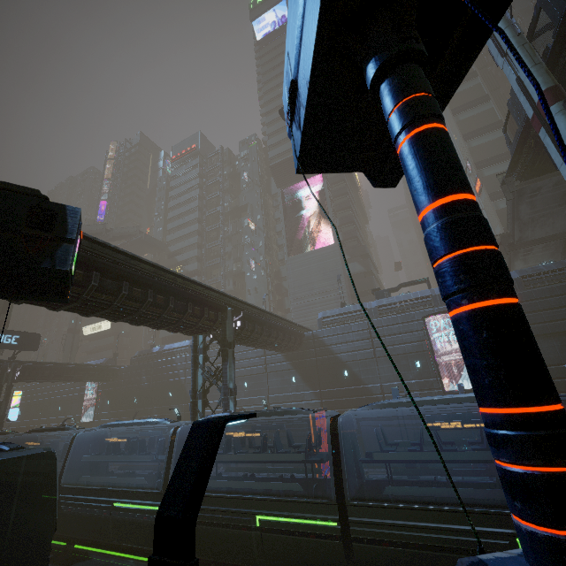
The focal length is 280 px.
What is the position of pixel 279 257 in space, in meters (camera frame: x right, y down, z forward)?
(-0.74, -4.70, 52.72)

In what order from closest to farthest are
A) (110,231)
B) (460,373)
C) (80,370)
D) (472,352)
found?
(472,352) < (460,373) < (80,370) < (110,231)

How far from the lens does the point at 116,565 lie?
541 inches

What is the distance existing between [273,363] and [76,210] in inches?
1131

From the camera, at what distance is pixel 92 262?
37.7ft

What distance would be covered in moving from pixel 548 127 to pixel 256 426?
21836mm

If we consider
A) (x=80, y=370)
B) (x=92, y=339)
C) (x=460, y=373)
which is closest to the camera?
(x=460, y=373)

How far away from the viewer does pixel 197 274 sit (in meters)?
55.7

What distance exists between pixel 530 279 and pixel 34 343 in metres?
50.1

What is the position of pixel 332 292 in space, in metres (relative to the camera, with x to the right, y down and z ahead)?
(7.55, 1.40, 42.75)

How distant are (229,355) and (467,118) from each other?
55179 millimetres

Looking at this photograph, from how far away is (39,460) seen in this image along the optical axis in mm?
10062

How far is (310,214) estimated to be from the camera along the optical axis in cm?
6931

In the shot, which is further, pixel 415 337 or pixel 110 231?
pixel 110 231

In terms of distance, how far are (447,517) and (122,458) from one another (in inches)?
594

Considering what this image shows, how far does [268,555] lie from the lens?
10.5m

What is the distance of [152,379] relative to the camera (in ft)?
128

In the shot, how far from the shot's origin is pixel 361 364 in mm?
27578

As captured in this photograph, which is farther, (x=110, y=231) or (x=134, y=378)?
(x=110, y=231)

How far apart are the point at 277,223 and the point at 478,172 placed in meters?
34.0

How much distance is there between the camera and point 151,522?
12.9 metres

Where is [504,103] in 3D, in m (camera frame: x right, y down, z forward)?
(37.55, -30.36, 47.97)

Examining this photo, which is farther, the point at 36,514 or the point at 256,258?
the point at 256,258
